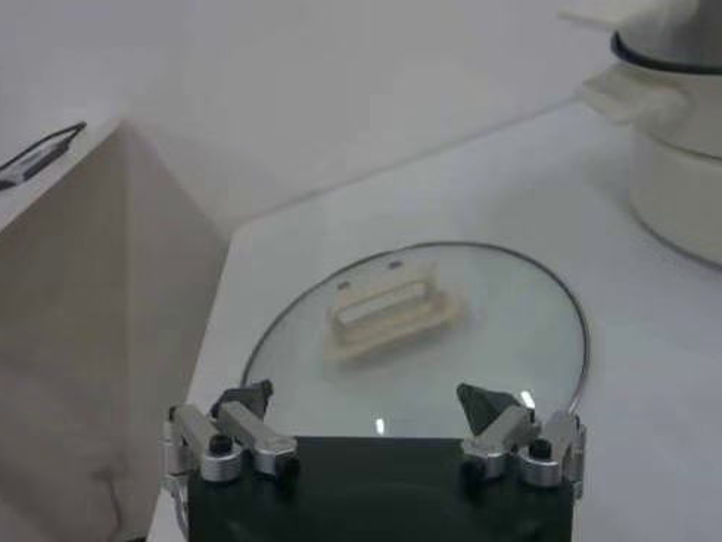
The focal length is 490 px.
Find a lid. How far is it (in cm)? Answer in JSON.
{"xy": [442, 315], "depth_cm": 36.3}
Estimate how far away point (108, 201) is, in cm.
69.6
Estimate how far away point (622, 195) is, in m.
0.457
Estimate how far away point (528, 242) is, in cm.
45.2
